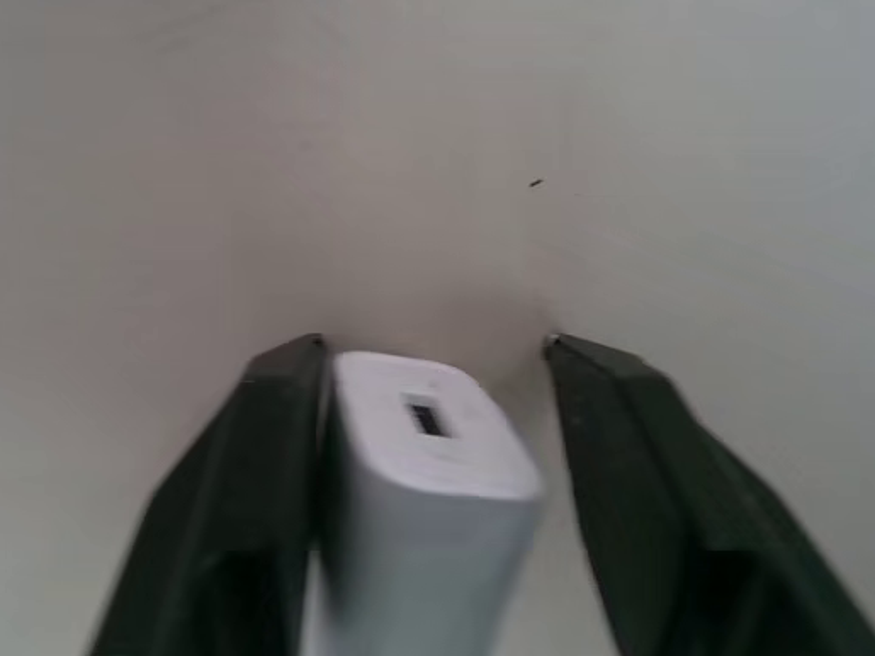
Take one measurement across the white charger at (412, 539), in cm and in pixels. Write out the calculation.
Physical span ≈ 2.5 cm
Edge pixels: (322, 529), (523, 553)
Span in pixels = sqrt((523 - 322)^2 + (553 - 529)^2) = 202 px
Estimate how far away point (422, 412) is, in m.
0.09
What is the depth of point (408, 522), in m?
0.08
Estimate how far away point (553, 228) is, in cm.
10.3
